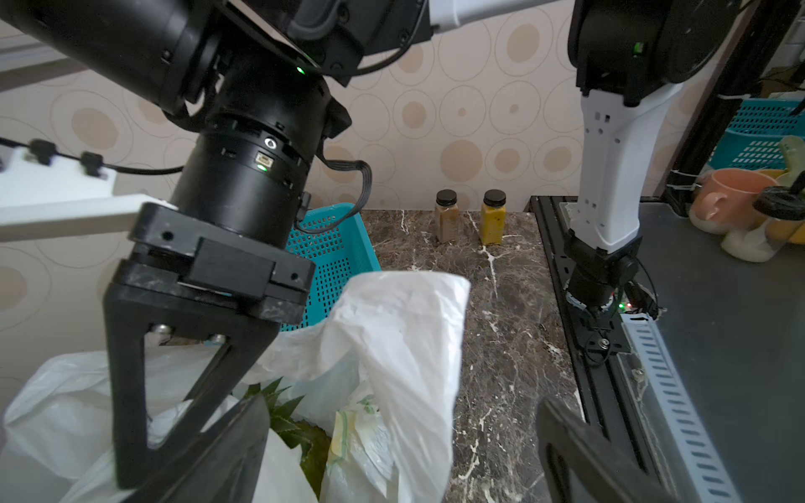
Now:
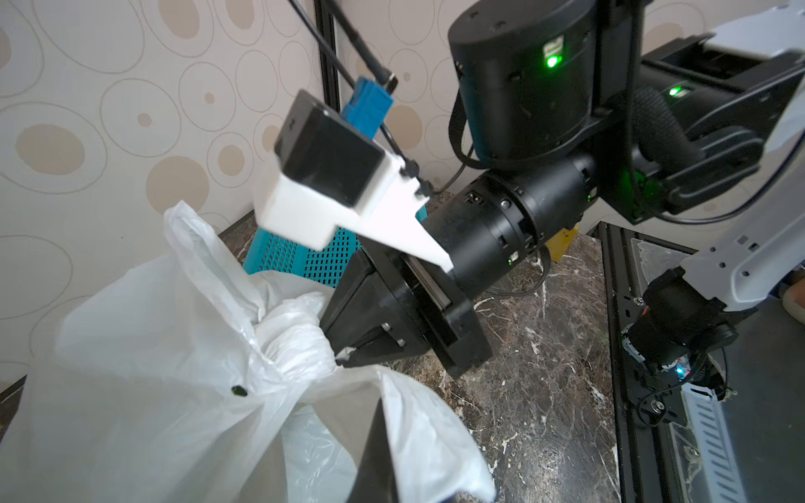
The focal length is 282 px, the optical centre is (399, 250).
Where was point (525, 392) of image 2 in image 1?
[492, 369]
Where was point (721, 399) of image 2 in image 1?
[655, 319]
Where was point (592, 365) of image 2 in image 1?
[545, 325]
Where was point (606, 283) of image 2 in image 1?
[545, 249]
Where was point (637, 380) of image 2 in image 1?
[584, 326]
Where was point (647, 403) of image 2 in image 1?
[595, 343]
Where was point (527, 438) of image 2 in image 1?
[500, 409]
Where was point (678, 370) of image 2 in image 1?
[619, 305]
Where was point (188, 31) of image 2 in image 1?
[107, 142]
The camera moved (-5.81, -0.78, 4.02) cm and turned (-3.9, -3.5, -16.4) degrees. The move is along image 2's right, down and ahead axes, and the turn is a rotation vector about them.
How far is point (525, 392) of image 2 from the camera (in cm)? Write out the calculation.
Match in image 1: (492, 369)
Lens distortion: small, but non-square pixels can throw off triangulation
Depth by eye: about 39.1 cm
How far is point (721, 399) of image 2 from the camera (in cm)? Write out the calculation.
Match in image 1: (655, 319)
Lens distortion: small, but non-square pixels can throw off triangulation
Depth by eye: about 39.3 cm
